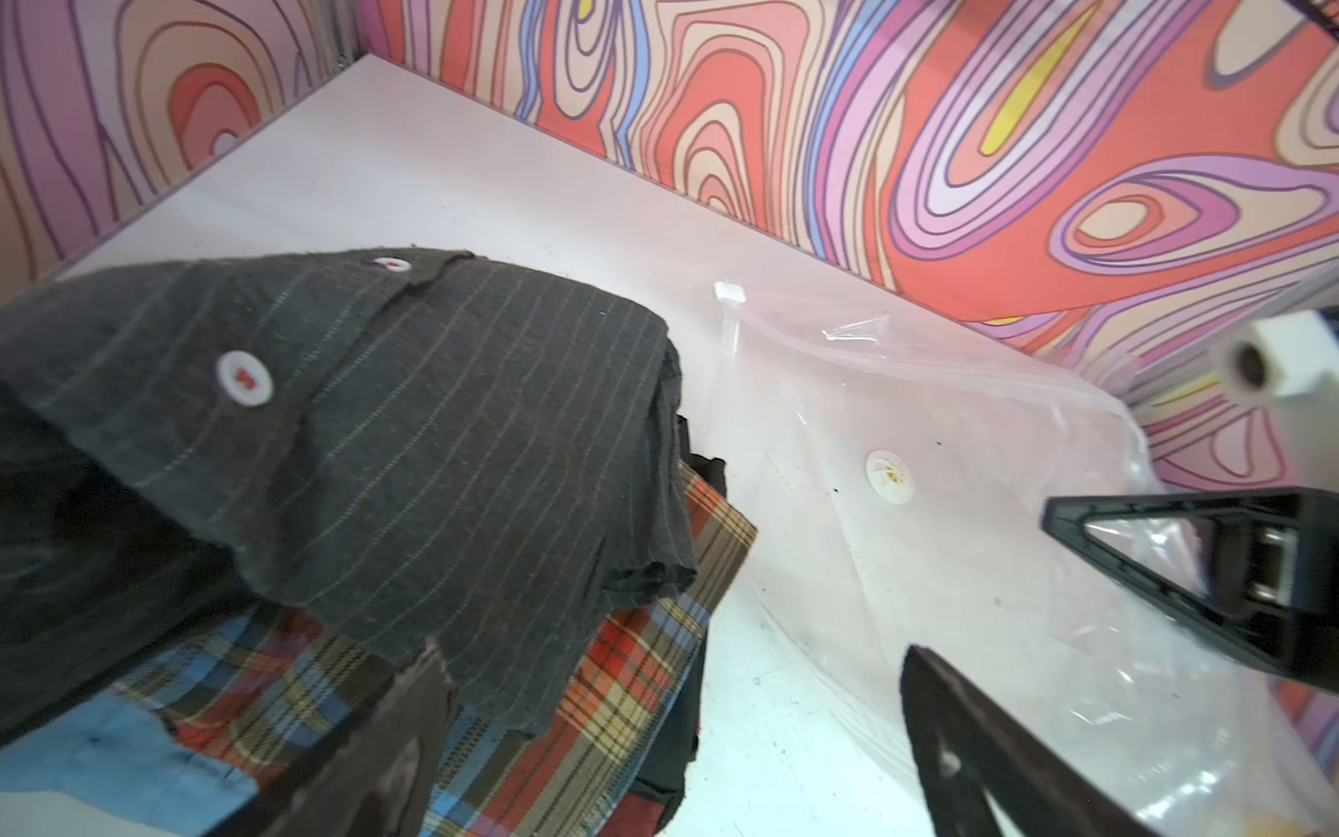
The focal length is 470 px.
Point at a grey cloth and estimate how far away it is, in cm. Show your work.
Location: (448, 492)
Edges: (267, 597), (445, 252)
Apparent size = √((445 − 267)² + (597 − 252)²) = 388 px
Real size ≈ 12.7 cm
Distance from the camera = focal length × real size / apparent size = 470 × 12.7 / 388 = 15.4 cm
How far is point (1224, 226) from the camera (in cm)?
55.8
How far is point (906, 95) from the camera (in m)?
0.522
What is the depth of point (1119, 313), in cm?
66.1
